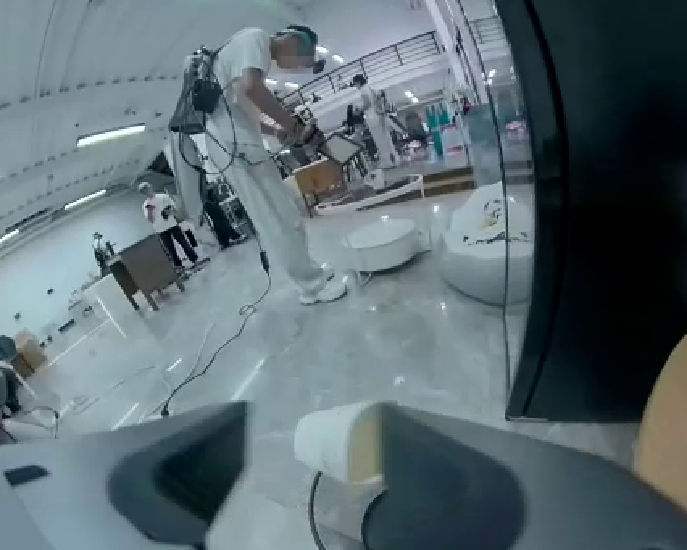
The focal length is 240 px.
[request] What is the distance between the camera and point 158,242 (m)?
[reply] 2.24 metres
[request] Length of the straight line joining point 284,392 and point 337,179 (m)?
[reply] 3.14 metres
[request] Compute the depth of point 284,392 in camera coordinates. Answer in m.
[reply] 0.79 metres
[request] Checking: how far is point 337,179 from my camera right now (m)?
[reply] 3.38 metres
[request] How far away does point 337,299 sit from the point where this was shot (m)?
[reply] 1.28 metres
[request] Which is farther out, point 539,312 or point 118,104?
[reply] point 118,104
[request] What is the depth value of point 471,384 (m)?
[reply] 0.63 metres
